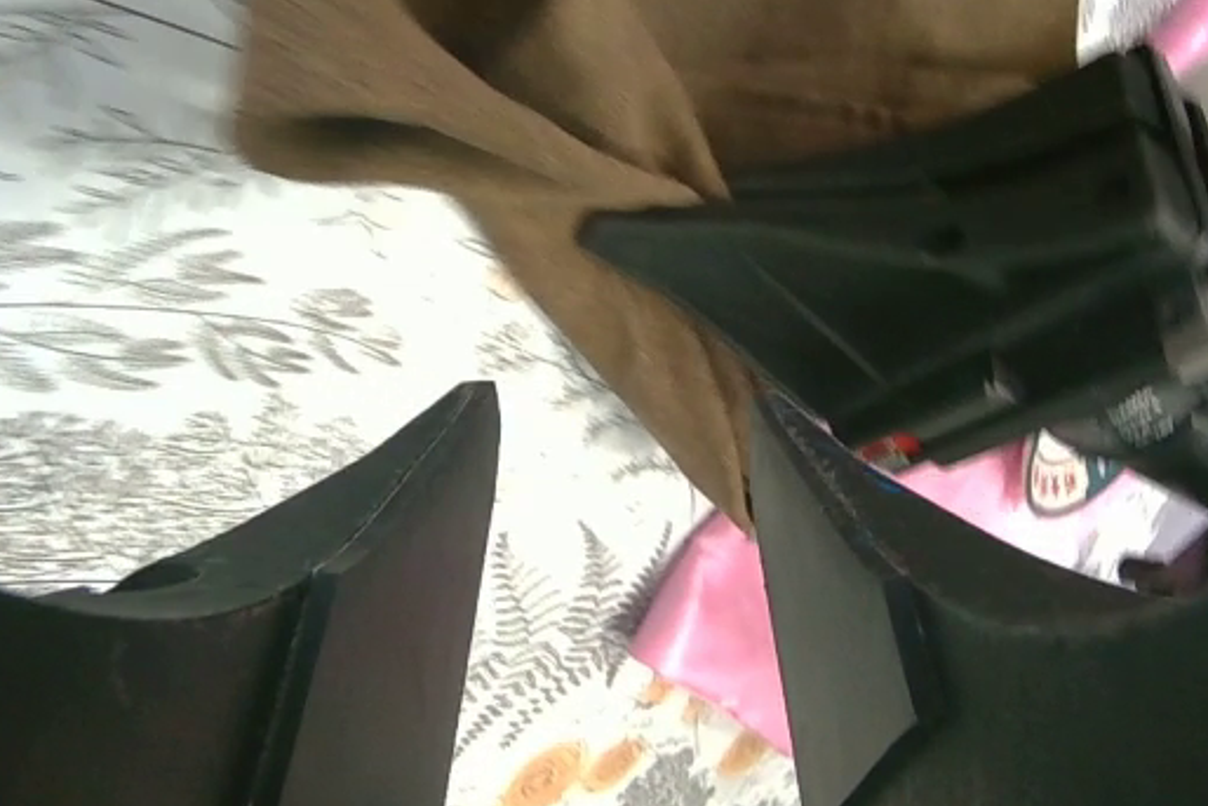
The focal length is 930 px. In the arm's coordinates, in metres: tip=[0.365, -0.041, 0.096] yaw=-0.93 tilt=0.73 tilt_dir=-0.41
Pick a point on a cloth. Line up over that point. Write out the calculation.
Cloth: at (501, 5)
Where the gripper would land: (403, 230)
Error right in the picture: about 0.019 m
Error up in the picture: about 0.049 m
Picture right, in the arm's axes = (cos(yaw), sin(yaw)) = (cos(-0.93), sin(-0.93)) = (0.598, -0.802)
Picture up, in the arm's axes = (-sin(yaw), cos(yaw)) = (0.802, 0.598)
Move = error right * picture right + error up * picture up = 0.019 * (0.598, -0.802) + 0.049 * (0.802, 0.598) = (0.051, 0.014) m
New position = tip + move = (0.365, -0.041) + (0.051, 0.014) = (0.416, -0.027) m
Distance to move = sqrt(0.051^2 + 0.014^2) = 0.053 m
Already lined up (within 0.02 m)? 0.053 >= 0.02, so no
